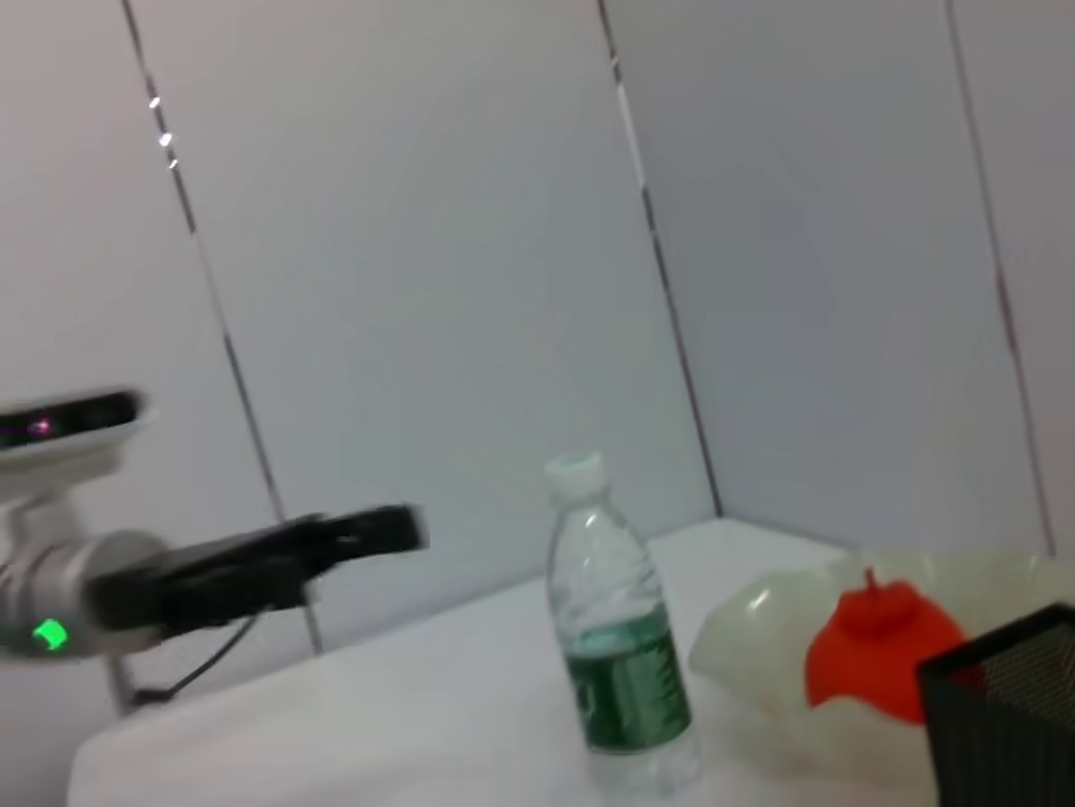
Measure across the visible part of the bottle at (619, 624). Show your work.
Actual size: about 5.7 cm
Edges: (558, 640), (667, 613)
Size in pixels = sqrt((667 - 558)^2 + (640 - 613)^2) = 112 px
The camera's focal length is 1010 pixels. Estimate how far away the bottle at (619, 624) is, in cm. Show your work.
Depth = focal length * actual size / size in pixels = 1010 * 5.7 / 112 = 51.4 cm
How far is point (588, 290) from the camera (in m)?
0.938
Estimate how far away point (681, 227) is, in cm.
91.3
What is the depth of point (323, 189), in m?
0.851
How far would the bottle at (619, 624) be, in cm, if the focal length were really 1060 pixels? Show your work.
Depth = focal length * actual size / size in pixels = 1060 * 5.7 / 112 = 53.9 cm
